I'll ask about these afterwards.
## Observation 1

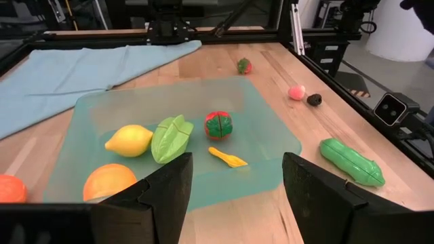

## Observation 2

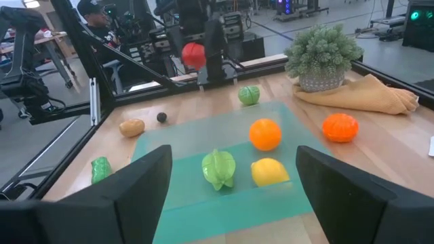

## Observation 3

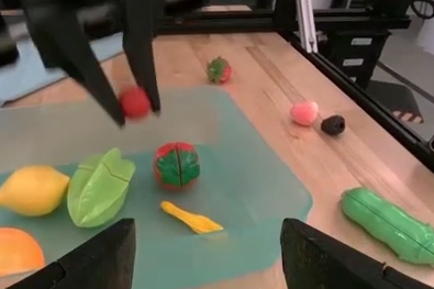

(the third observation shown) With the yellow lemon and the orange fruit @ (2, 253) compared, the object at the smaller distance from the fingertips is the orange fruit.
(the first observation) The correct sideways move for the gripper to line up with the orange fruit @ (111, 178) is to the left.
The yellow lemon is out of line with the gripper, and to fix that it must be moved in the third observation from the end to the right.
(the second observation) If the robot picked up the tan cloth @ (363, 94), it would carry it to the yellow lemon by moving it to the left in the frame.
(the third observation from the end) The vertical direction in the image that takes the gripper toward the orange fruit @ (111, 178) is down.
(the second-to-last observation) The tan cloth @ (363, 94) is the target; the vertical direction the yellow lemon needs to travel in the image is up.
